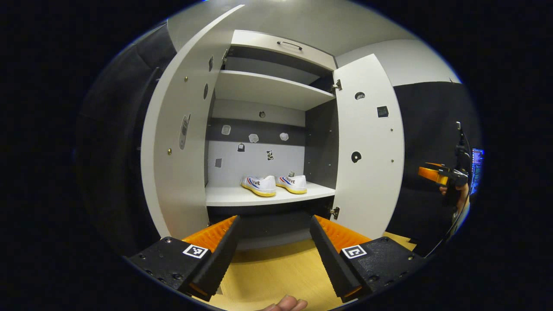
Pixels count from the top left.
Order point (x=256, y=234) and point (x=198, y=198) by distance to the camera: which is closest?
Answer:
That would be point (x=198, y=198).
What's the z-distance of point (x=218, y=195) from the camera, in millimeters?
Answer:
That's 389 mm.
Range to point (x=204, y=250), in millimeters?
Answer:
64 mm.
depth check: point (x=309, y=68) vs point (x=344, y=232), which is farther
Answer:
Point (x=309, y=68) is farther.
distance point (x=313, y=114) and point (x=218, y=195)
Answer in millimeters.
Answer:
That's roughly 591 mm.
